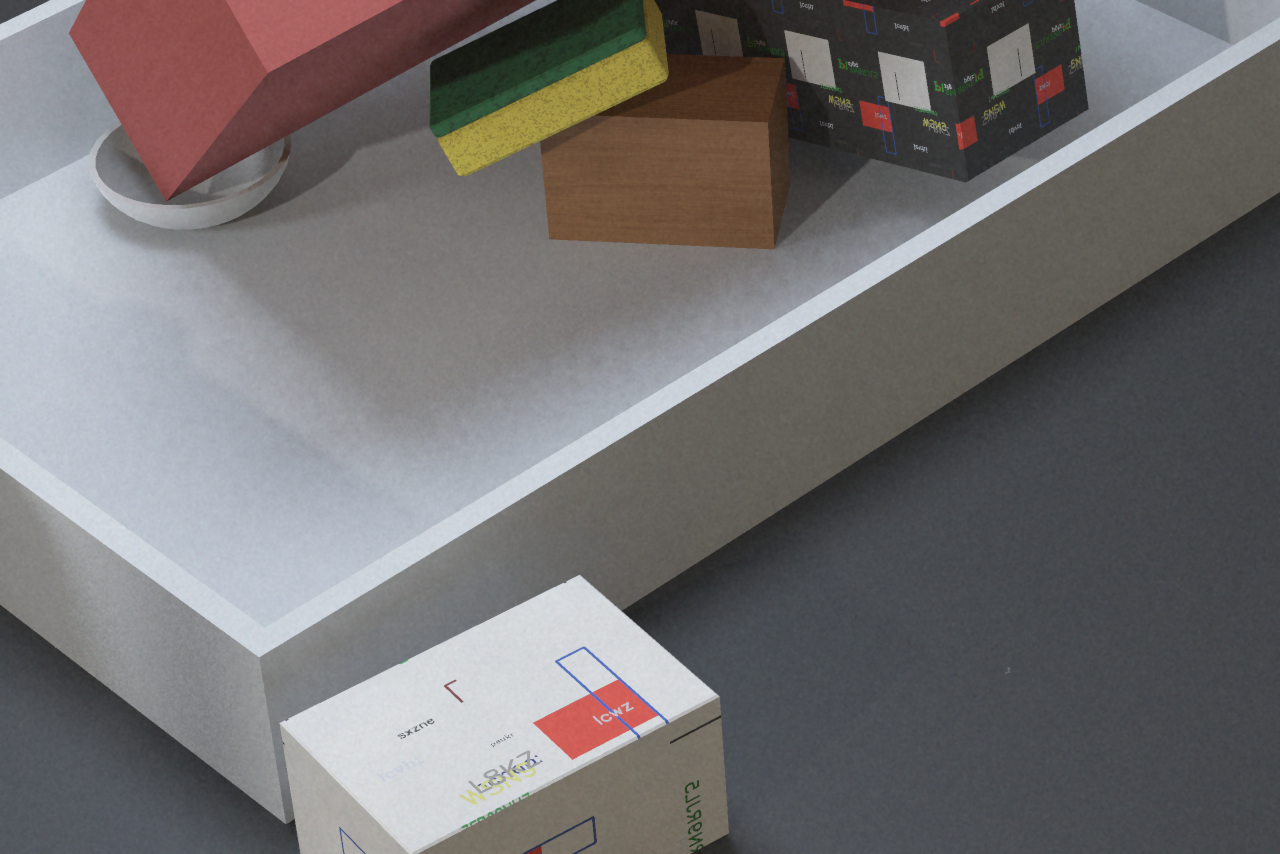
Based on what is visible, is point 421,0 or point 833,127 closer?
point 421,0

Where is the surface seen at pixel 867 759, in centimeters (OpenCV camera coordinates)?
(7.8, 11.4, 132.8)

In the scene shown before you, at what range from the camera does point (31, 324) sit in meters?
1.561

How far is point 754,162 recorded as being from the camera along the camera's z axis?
154.6cm

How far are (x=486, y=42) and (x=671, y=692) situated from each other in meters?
0.386

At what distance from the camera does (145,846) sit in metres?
1.316

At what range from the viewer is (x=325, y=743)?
125.8cm

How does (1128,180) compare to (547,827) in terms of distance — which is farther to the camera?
(1128,180)

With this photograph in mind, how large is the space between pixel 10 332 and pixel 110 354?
0.046 meters

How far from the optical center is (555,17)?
1.547 metres

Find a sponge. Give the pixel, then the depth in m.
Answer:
(543, 76), 1.511 m

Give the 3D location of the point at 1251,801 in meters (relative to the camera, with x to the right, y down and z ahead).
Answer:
(0.205, 0.126, 1.299)

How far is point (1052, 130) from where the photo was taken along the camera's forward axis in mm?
1559

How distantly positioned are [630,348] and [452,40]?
0.174 metres

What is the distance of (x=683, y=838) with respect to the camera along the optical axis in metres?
1.289

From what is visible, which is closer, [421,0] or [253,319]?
[421,0]

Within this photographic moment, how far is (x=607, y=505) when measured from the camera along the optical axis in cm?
136.8

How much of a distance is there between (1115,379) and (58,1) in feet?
1.554
